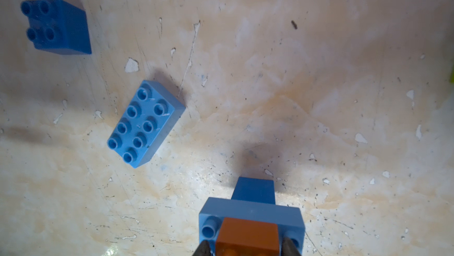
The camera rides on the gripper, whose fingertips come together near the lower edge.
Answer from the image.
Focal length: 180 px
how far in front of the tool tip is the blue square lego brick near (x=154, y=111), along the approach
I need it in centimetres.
6.7 centimetres along the approach axis.
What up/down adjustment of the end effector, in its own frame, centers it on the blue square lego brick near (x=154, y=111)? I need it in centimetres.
The gripper should go 5.2 centimetres up.
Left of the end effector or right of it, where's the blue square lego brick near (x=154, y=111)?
Left, no doubt.
